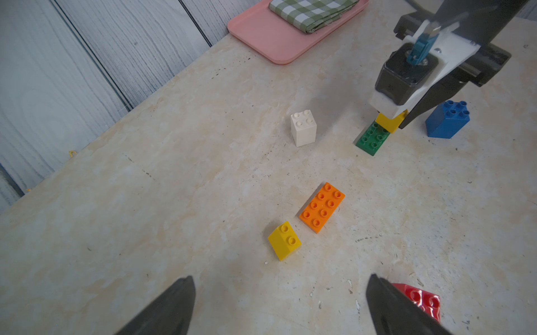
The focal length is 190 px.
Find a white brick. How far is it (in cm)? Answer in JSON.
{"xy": [303, 121], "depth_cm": 27.6}
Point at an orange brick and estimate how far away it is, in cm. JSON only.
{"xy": [327, 200], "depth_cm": 25.3}
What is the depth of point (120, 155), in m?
0.327
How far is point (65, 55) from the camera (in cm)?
29.4
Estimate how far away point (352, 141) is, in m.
0.300
